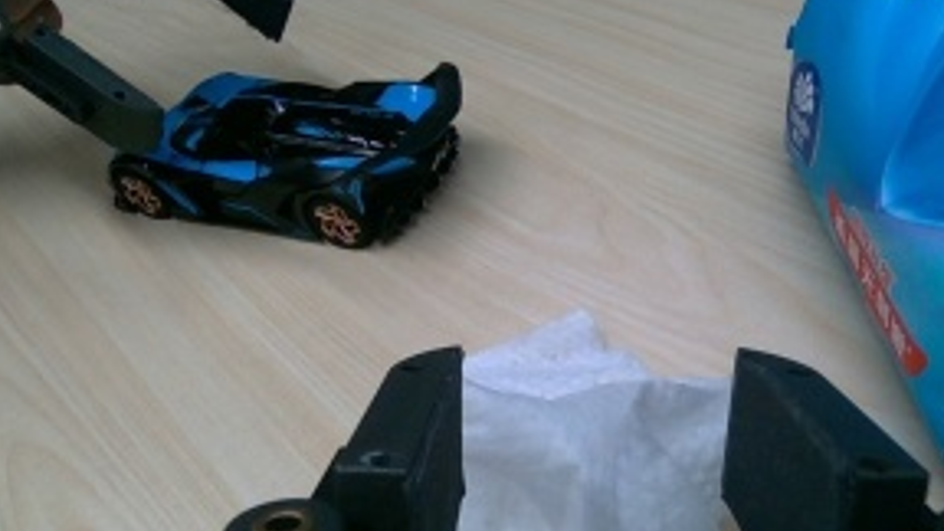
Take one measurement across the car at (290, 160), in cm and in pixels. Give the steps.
True size: about 13.1 cm
Endpoints: (109, 168), (456, 153)
Size in pixels = sqrt((456 - 109)^2 + (168 - 153)^2) = 347 px
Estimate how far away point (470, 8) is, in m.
0.36
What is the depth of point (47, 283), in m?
0.26
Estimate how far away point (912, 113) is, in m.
0.16
